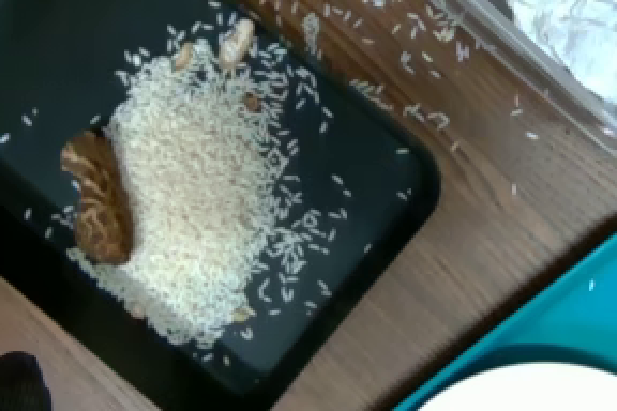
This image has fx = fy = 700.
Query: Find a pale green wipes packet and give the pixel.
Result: not in this picture
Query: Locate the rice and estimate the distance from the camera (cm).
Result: (200, 178), 37.3 centimetres
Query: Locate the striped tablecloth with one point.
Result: not in view
